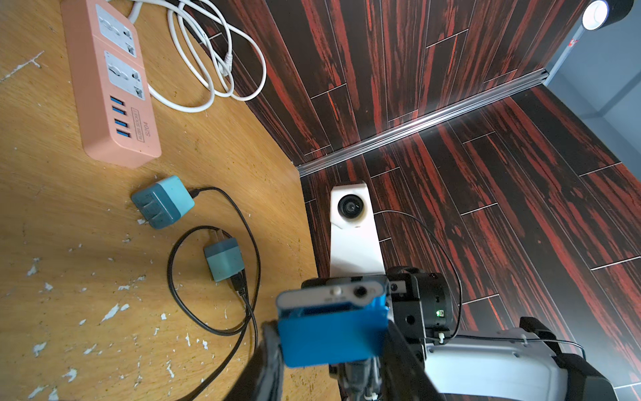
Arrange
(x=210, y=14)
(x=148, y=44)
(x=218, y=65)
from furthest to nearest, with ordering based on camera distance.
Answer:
(x=218, y=65) → (x=210, y=14) → (x=148, y=44)

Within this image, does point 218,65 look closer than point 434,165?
Yes

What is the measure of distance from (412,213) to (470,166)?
24.5 cm

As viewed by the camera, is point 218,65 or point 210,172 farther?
point 218,65

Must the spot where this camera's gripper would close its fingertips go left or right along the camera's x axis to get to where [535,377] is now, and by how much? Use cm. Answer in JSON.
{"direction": "right", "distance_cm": 22.9}

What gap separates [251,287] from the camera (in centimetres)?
37.1

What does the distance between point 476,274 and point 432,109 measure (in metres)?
0.545

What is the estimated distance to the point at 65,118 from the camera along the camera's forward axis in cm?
19.0

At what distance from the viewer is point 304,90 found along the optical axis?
0.621 metres

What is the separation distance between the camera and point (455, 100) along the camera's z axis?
811mm

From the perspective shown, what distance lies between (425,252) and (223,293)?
589 mm

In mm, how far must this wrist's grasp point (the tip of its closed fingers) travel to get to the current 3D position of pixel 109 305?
200

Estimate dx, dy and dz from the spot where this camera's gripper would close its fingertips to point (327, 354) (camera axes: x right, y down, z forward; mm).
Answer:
(-1, 7, -4)

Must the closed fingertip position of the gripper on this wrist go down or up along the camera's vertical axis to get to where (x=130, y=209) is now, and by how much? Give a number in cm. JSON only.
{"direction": "up", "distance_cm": 4.5}

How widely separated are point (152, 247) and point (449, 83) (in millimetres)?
864

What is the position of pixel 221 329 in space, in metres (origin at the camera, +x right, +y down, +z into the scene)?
(-0.135, 0.150, 0.285)

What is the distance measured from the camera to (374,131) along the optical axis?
2.778ft

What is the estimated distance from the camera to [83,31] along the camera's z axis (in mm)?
205

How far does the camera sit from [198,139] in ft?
1.162

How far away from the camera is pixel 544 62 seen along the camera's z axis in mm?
756

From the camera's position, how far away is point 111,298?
185 millimetres

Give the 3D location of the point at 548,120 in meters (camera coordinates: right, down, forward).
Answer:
(0.735, -0.259, 0.749)

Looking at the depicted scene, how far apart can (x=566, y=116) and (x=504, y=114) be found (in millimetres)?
173

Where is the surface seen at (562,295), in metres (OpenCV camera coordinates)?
(0.600, 0.221, 0.574)

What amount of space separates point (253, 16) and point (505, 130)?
2.732ft

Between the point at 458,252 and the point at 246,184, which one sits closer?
the point at 246,184

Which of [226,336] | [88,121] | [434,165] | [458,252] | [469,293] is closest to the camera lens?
[88,121]
